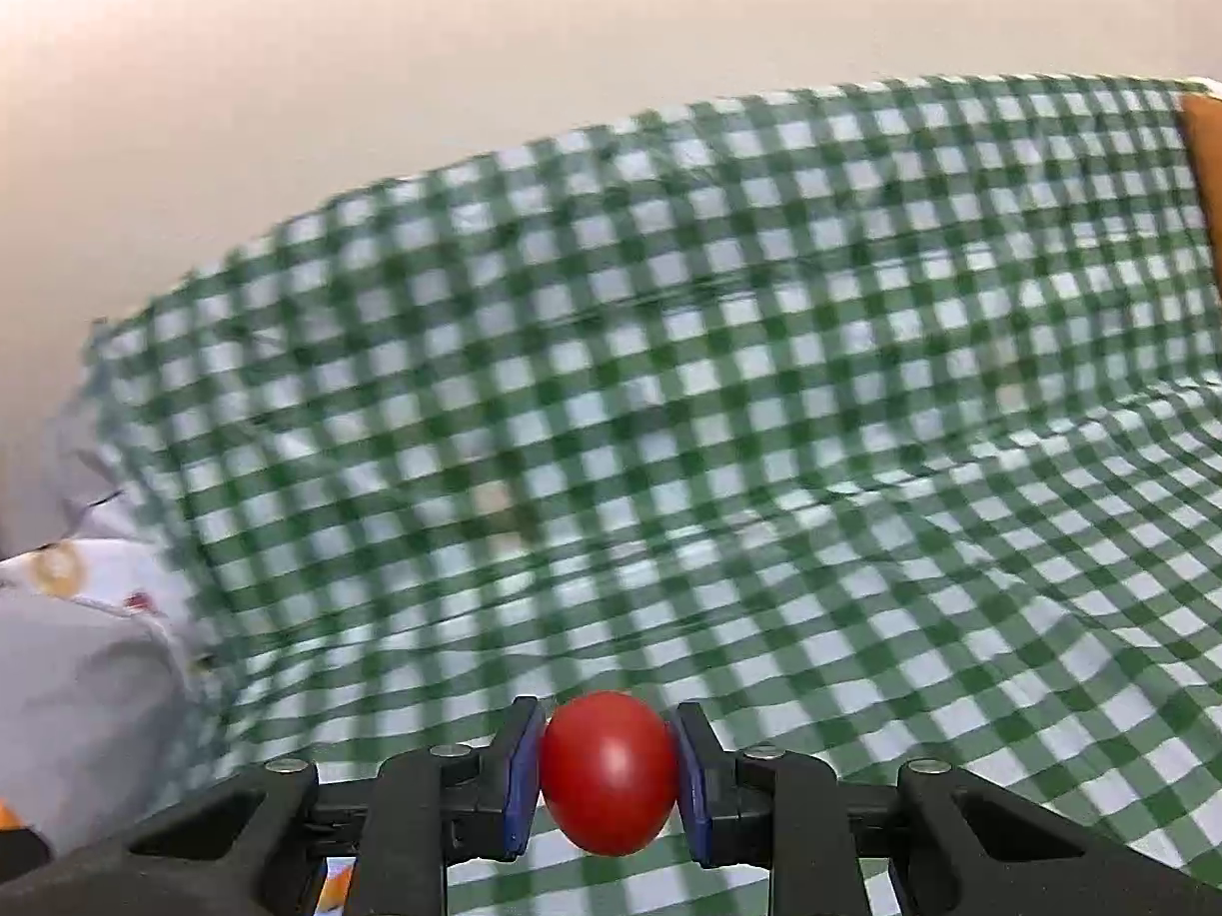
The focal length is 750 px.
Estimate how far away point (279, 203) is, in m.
0.805
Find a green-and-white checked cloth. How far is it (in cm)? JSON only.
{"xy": [840, 417], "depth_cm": 78.4}
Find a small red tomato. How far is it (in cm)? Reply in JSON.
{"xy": [607, 759], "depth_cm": 12.6}
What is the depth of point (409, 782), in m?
0.089
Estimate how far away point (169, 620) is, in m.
0.684
